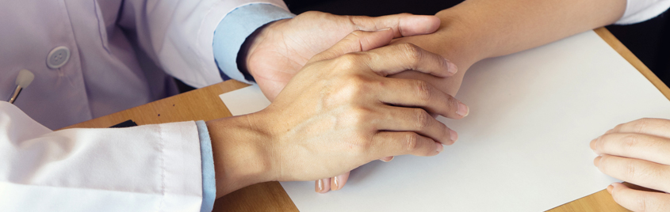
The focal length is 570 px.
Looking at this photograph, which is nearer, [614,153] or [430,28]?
[614,153]

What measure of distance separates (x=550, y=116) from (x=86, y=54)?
0.69m

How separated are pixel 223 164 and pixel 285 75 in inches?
7.9

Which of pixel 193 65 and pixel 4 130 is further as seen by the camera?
pixel 193 65

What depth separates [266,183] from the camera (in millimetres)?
639

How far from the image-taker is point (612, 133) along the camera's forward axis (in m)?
0.64

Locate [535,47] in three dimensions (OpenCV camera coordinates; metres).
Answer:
(0.29, -0.09, 0.81)

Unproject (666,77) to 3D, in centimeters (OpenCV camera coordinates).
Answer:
(99, -8, 163)

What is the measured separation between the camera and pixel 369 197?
619 millimetres

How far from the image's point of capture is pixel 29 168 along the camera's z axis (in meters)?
0.54

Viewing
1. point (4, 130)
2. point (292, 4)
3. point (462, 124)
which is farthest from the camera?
point (292, 4)

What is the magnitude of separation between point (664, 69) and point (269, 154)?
4.91 ft

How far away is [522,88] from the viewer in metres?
0.74

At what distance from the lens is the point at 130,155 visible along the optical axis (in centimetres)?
57

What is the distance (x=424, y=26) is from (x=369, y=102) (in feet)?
0.59

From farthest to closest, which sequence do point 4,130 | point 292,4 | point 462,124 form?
point 292,4
point 462,124
point 4,130

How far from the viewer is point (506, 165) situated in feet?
2.11

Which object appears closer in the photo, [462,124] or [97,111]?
[462,124]

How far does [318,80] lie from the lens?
652 mm

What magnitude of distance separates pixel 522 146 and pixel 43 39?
2.21 ft

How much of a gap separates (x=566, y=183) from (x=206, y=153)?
0.39 m

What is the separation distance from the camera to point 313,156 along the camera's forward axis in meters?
0.61

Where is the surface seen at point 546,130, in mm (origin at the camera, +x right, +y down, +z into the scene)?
(260, 30, 683)
